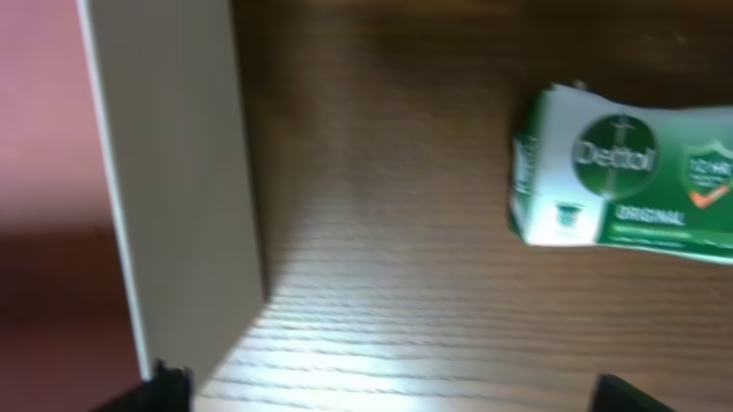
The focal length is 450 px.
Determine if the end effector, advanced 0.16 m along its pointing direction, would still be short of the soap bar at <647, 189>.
no
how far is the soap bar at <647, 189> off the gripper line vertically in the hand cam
up by 0.026 m
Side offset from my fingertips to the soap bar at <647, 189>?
right by 0.088 m
